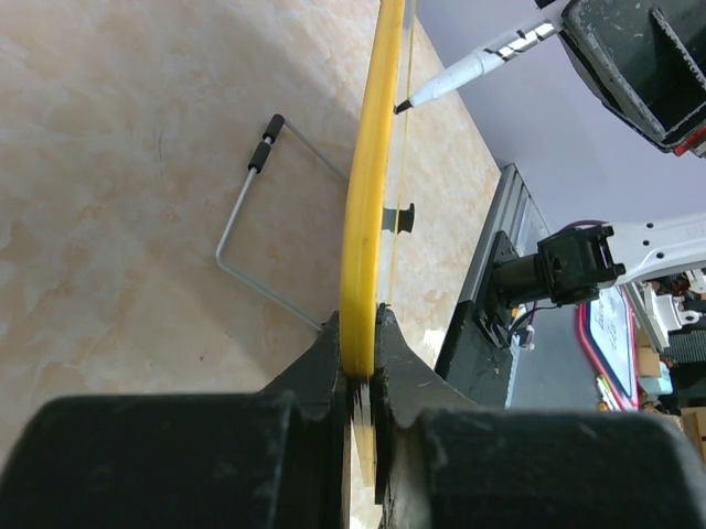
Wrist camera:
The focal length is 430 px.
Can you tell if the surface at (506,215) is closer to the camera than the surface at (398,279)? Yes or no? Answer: No
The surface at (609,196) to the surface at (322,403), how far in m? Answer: Approximately 0.823 meters.
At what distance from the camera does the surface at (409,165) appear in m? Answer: I'd estimate 0.509 meters.
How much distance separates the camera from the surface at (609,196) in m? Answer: Approximately 0.750 meters.
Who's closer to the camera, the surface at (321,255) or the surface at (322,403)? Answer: That's the surface at (322,403).
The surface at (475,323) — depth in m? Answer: Close to 0.523 meters.
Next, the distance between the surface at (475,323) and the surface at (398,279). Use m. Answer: It's about 0.148 meters.
